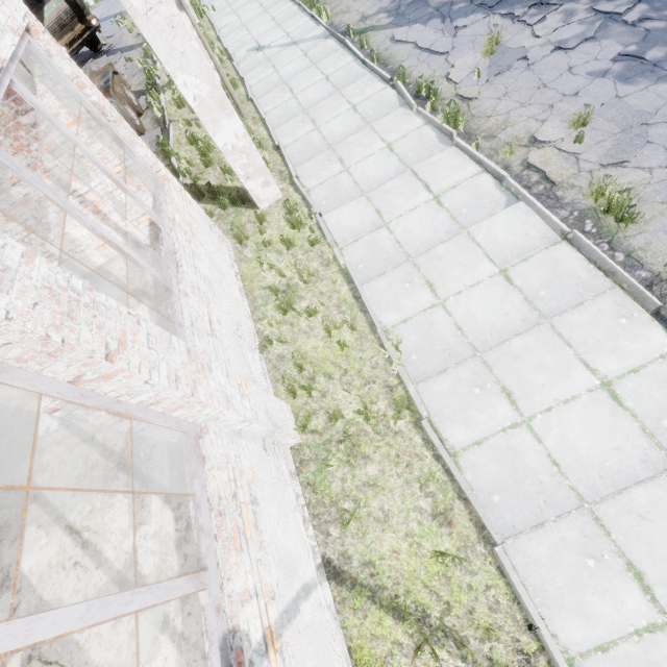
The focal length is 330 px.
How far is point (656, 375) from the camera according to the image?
386 centimetres

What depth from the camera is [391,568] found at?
3.86 m

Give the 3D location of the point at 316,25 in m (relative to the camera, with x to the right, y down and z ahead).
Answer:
(-0.57, -10.13, 10.97)

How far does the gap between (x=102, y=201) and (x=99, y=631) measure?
19.4ft

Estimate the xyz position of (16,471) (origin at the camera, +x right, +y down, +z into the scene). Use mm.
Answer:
(-4557, 1983, 4789)

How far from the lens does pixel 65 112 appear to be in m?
4.57

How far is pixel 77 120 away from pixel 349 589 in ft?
23.4

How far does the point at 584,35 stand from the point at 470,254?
18.4ft

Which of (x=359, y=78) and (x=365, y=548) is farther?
(x=359, y=78)

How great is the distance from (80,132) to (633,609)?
339 inches

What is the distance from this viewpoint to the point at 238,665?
2322mm

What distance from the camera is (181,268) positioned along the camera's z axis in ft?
14.7

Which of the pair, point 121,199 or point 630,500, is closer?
point 630,500

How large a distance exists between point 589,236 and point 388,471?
4423 millimetres

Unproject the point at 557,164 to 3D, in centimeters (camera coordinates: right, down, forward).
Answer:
(373, -282, 556)

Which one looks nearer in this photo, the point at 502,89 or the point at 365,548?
the point at 365,548

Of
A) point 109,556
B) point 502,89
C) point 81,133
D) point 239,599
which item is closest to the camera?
point 239,599

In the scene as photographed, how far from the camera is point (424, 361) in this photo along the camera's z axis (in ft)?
15.8

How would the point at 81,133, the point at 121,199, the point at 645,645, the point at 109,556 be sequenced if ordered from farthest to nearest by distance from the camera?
the point at 121,199, the point at 81,133, the point at 109,556, the point at 645,645

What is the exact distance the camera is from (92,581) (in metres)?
3.69

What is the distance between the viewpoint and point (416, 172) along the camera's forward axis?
646cm

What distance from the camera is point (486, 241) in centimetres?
534

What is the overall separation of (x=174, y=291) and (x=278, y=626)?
3650mm
